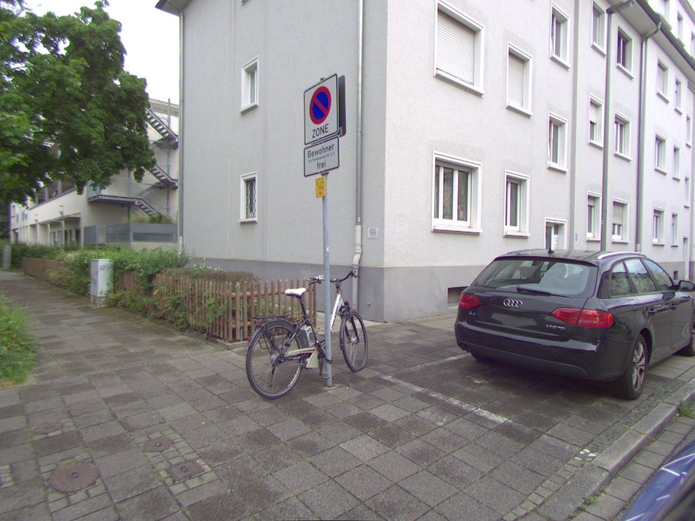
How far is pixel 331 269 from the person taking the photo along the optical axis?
29.8 feet

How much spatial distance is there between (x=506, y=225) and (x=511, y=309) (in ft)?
22.6

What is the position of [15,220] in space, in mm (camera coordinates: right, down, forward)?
(-43778, -5126, 54872)

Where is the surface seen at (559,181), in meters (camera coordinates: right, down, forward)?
(6.34, -2.29, 13.19)

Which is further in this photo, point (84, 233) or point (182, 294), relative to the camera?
point (84, 233)

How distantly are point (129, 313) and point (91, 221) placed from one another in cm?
2310

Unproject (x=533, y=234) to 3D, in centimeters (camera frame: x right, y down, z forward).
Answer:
(502, -68, 1194)

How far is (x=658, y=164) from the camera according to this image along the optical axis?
1864 centimetres

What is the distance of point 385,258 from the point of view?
8.10 metres

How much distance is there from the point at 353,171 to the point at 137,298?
16.3 ft

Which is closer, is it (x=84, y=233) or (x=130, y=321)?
(x=130, y=321)

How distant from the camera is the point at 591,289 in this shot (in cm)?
413

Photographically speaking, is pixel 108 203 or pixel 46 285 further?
pixel 108 203

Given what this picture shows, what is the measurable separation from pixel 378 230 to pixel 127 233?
56.2 feet

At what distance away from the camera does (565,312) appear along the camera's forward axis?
13.7ft

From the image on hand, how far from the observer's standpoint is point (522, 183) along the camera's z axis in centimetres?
1219

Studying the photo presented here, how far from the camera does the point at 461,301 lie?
16.5 ft

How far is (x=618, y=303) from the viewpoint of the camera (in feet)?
13.5

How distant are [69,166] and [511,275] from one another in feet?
59.2

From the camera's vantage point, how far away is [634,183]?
1738cm

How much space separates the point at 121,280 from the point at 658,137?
68.7 ft

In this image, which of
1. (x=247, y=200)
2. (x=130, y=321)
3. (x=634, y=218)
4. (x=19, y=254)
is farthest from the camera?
(x=19, y=254)

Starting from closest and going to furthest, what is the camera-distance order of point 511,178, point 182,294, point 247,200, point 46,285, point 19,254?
point 182,294, point 511,178, point 247,200, point 46,285, point 19,254
